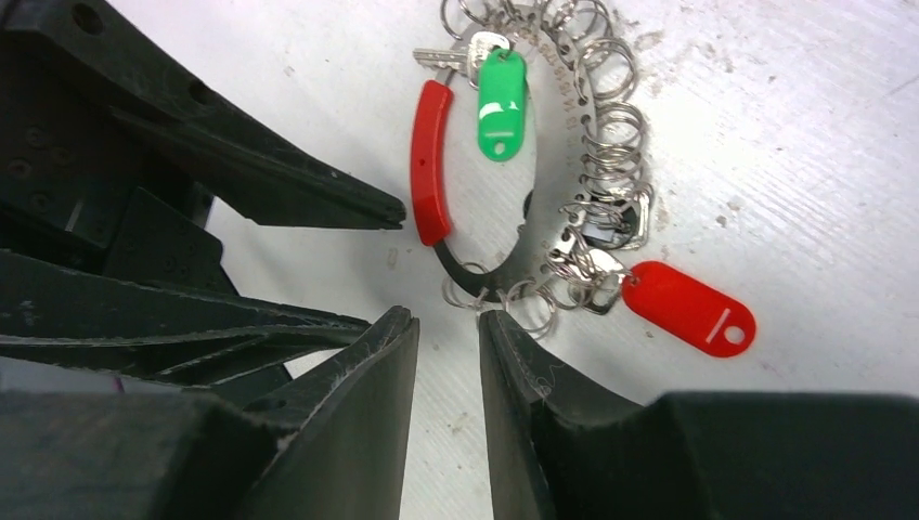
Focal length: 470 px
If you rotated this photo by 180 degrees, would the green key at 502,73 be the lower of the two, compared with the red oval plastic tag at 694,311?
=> yes
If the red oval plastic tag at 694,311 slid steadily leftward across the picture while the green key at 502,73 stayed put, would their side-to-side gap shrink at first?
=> yes
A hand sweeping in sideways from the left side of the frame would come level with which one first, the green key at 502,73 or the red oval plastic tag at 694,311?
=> the green key
